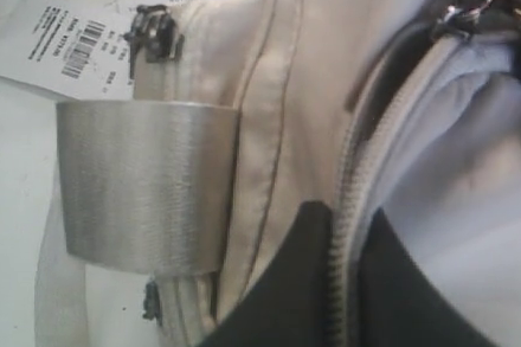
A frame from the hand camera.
In the image from the wrist camera, what shift lines the gripper up on the paper label?
left by 132 mm, then up by 1 mm

Approach-axis distance from fingertips to the paper label, please.
173 mm

